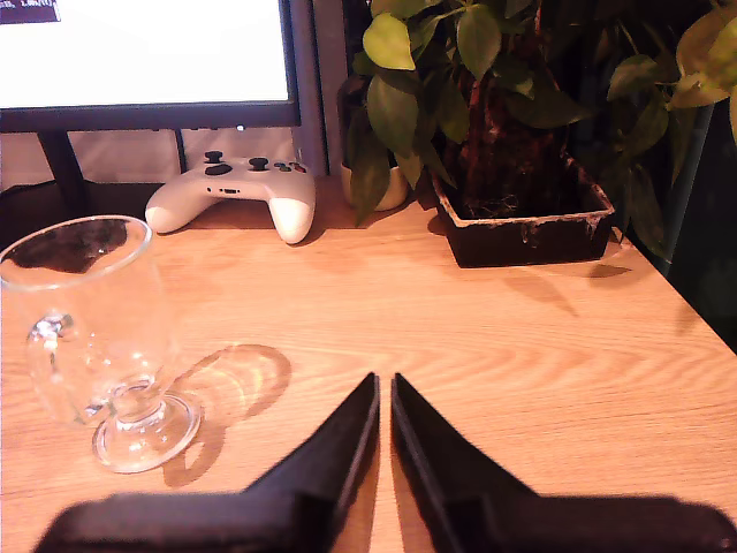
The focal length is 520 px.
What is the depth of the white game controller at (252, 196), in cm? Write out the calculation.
Actual size ≈ 15.2 cm
Opposite edges: (159, 189), (315, 202)
Apparent size = sqrt((315 - 159)^2 + (202 - 189)^2) = 157 px
Distance = focal length * actual size / apparent size = 520 * 15.2 / 157 = 50.3 cm
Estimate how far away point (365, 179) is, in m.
0.48
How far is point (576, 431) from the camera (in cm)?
27.7
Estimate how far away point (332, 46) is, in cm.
51.4
